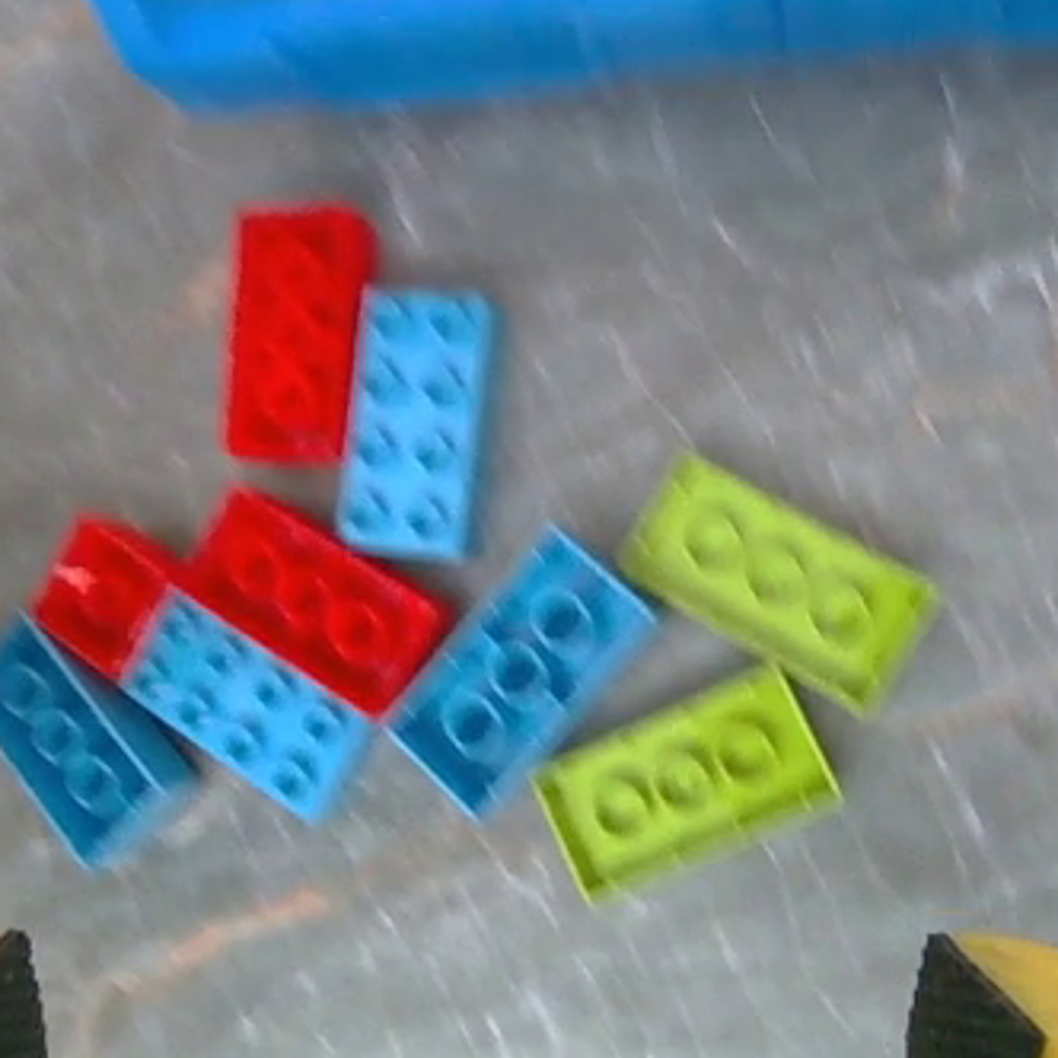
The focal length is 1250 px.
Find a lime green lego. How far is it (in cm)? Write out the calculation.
Location: (826, 610)
Edge pixels: (643, 512), (905, 651)
Size in the image = √((905 - 643)² + (651 - 512)²) = 297 px
Real size ≈ 6.5 cm
Depth = focal length · real size / size in the image = 1250 · 6.5 / 297 = 27.4 cm
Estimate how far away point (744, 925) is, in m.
0.289
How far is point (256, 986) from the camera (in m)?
0.328
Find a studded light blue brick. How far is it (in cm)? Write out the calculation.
Location: (530, 661)
Edge pixels: (431, 774), (610, 575)
Size in the image = √((610 - 431)² + (774 - 575)²) = 268 px
Real size ≈ 6.3 cm
Depth = focal length · real size / size in the image = 1250 · 6.3 / 268 = 29.4 cm
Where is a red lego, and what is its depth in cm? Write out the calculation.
Location: (269, 572)
Edge pixels: (278, 654), (346, 550)
Size in the image = √((346 - 278)² + (654 - 550)²) = 124 px
Real size ≈ 3.2 cm
Depth = focal length · real size / size in the image = 1250 · 3.2 / 124 = 32.3 cm
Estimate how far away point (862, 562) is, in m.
0.279
